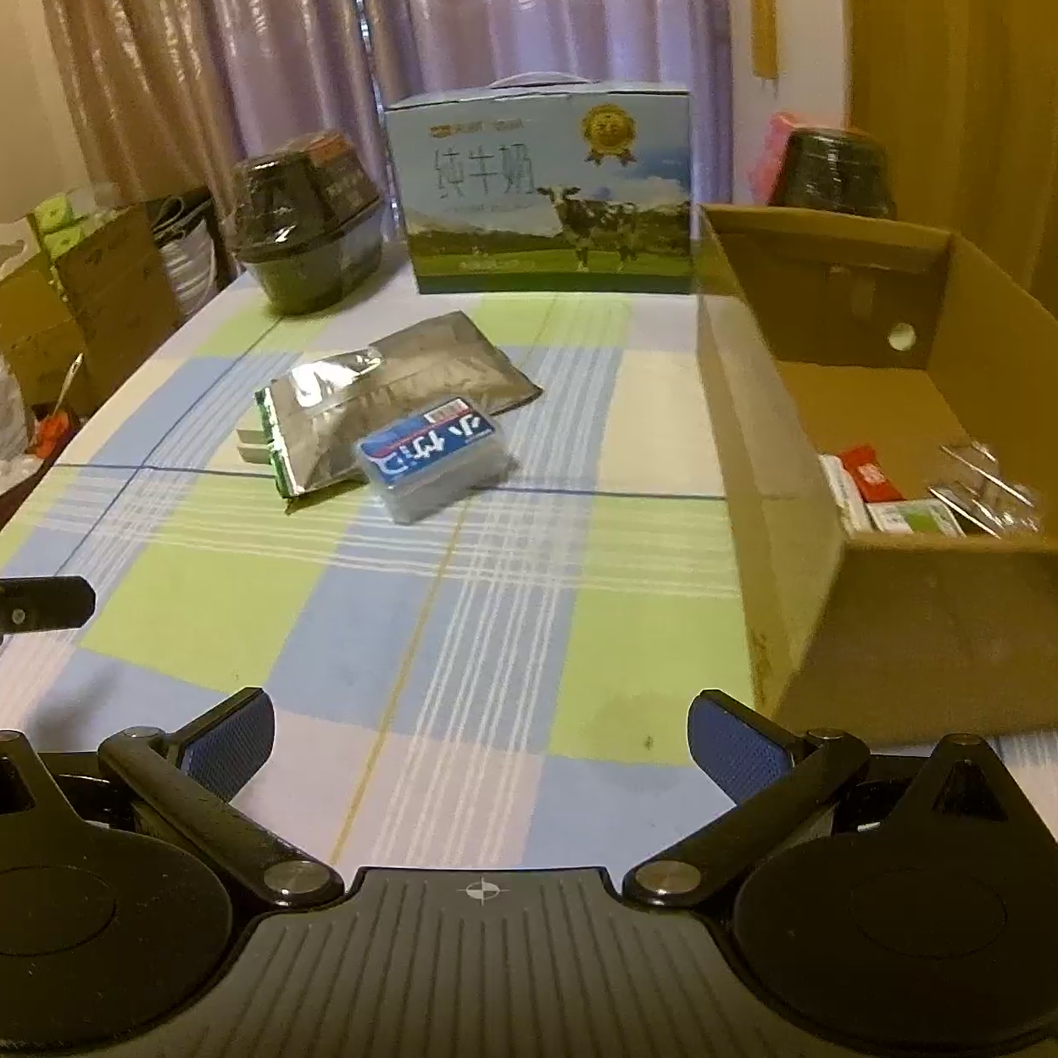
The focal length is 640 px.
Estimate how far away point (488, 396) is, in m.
0.435
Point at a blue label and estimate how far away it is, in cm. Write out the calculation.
Location: (414, 443)
Endpoints: (374, 464), (481, 412)
Size in pixels = √((481 - 374)² + (464 - 412)²) = 119 px
Real size ≈ 7.5 cm
Depth = focal length × real size / size in pixels = 640 × 7.5 / 119 = 40.3 cm
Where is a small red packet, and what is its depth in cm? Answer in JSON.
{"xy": [862, 463], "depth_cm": 33.1}
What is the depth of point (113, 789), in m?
0.074
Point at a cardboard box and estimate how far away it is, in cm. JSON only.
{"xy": [890, 336], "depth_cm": 41.8}
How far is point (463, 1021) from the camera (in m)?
0.039
